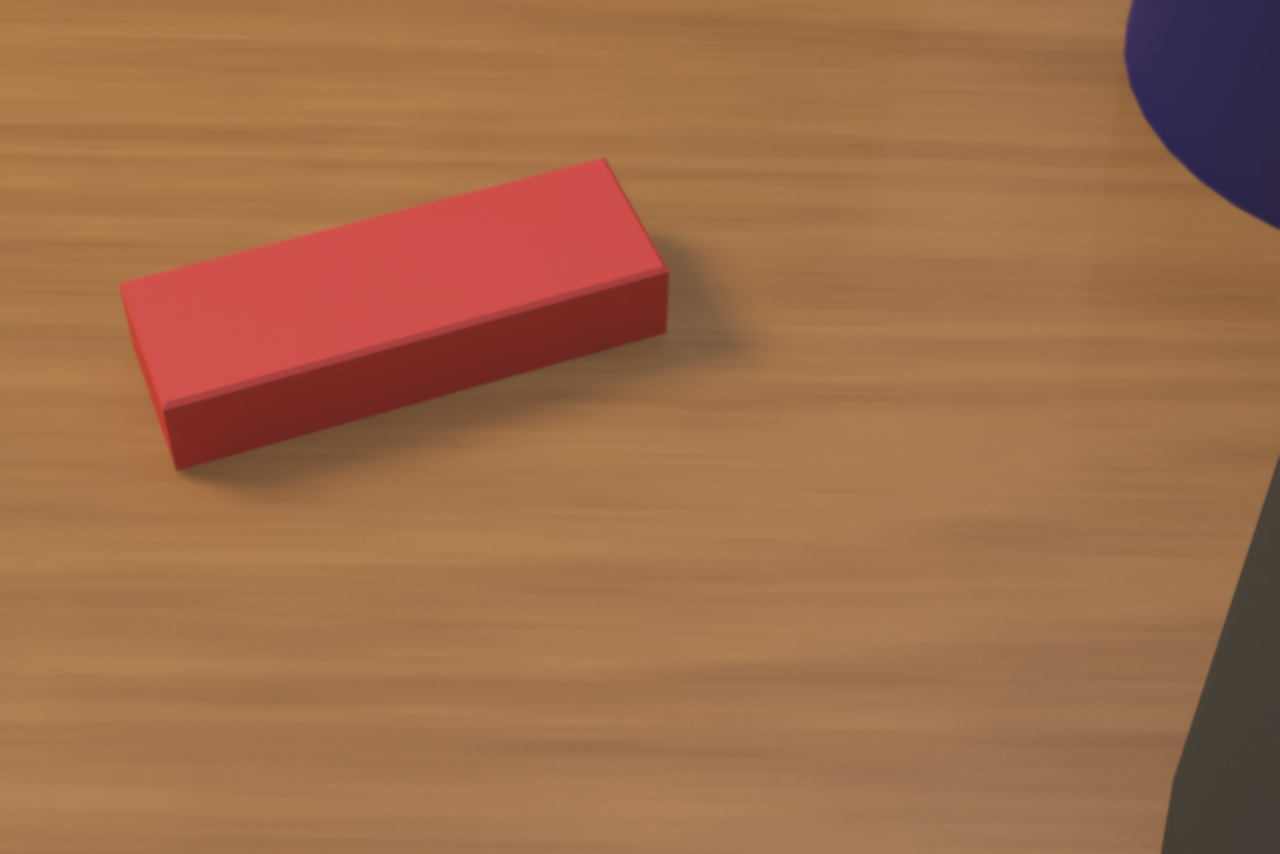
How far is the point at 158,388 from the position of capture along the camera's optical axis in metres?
0.346

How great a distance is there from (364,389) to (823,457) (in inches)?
2.91

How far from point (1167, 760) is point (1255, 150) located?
11.9cm

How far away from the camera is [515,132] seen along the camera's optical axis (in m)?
0.409

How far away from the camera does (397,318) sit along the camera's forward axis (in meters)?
0.356

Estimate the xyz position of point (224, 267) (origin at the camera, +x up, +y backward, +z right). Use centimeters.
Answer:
(2.6, -36.3, -6.7)

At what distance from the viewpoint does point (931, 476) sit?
35.9 centimetres

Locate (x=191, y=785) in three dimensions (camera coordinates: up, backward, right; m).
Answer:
(-0.051, -0.319, -0.064)

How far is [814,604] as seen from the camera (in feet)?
1.123

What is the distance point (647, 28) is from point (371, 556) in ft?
0.436

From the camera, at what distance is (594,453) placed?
36.0 cm

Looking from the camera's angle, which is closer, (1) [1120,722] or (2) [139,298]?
(1) [1120,722]

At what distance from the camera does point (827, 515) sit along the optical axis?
353 millimetres

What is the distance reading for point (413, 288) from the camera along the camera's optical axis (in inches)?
14.19

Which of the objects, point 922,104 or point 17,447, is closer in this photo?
point 17,447

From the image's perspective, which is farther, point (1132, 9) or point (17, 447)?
point (1132, 9)

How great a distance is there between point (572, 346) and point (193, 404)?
0.063m
